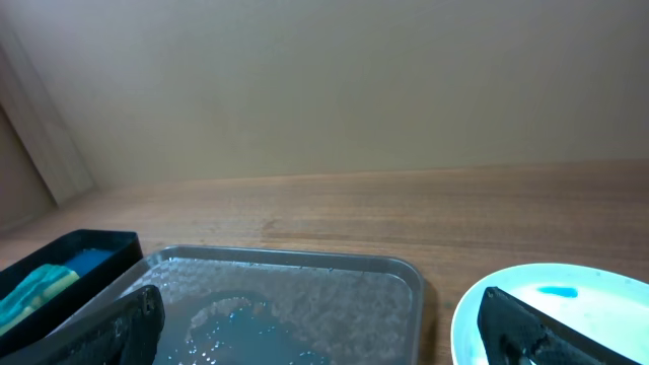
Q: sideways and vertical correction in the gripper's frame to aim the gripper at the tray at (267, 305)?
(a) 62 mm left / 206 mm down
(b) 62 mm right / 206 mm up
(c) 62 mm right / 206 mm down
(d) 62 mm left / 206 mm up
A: (a) 62 mm left / 206 mm down
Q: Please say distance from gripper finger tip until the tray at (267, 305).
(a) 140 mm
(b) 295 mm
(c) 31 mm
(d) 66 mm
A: (b) 295 mm
